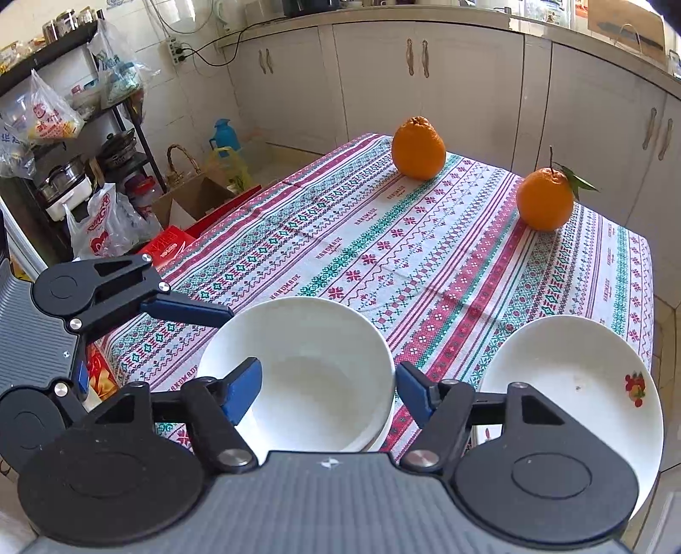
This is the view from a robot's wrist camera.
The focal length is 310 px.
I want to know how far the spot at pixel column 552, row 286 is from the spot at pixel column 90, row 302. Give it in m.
approx. 0.404 m

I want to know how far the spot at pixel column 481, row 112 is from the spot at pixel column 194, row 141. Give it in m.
approx. 1.495 m

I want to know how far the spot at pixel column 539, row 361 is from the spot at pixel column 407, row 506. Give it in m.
approx. 0.240 m

